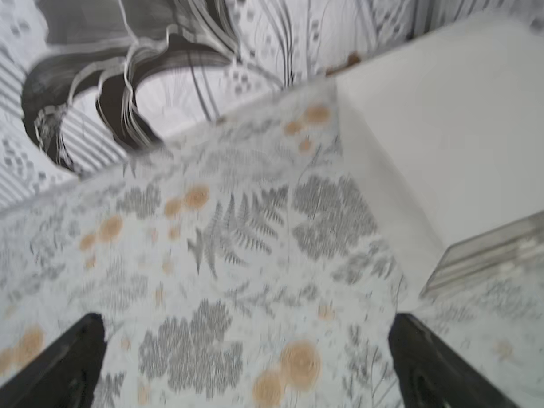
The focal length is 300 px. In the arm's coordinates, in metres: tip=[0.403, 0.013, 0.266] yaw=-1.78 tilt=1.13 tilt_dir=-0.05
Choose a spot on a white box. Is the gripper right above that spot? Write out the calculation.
White box: pixel (471, 134)
Going straight down, the gripper lands at: (330, 378)
Gap right in the image ≈ 0.135 m
Gap up in the image ≈ 0.130 m
Image right, in the arm's axes = (cos(yaw), sin(yaw)) = (cos(-1.78), sin(-1.78)) = (-0.208, -0.978)
Image up, in the arm's axes = (-sin(yaw), cos(yaw)) = (0.978, -0.208)
Move = gap right × image right + gap up × image up = 0.135 × (-0.208, -0.978) + 0.130 × (0.978, -0.208) = (0.099, -0.159) m
Target = tip + move = (0.403, 0.013) + (0.099, -0.159) = (0.502, -0.146) m
Distance to move = √(0.099² + (-0.159)²) = 0.187 m
Lined up (within 0.02 m)? 0.187 ≥ 0.02, so no
